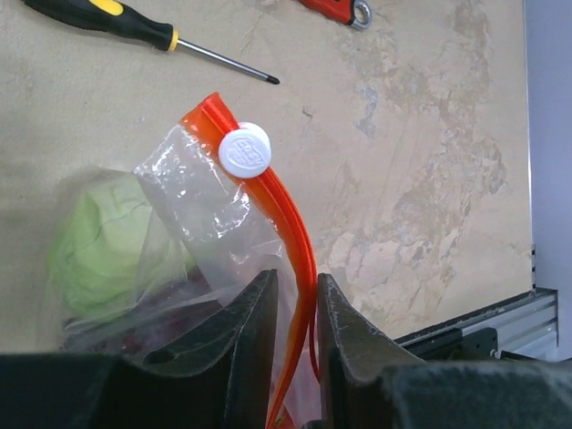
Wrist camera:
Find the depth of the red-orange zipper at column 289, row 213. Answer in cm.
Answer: It's roughly 12.3 centimetres from the lens.
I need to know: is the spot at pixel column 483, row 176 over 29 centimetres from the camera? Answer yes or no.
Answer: Yes.
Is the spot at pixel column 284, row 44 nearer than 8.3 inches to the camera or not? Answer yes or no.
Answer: No.
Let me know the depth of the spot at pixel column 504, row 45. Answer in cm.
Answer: I'd say 56.9 centimetres.
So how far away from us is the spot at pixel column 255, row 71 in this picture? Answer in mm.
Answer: About 355 millimetres from the camera.
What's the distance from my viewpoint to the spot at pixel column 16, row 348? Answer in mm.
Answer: I'd say 274 millimetres.
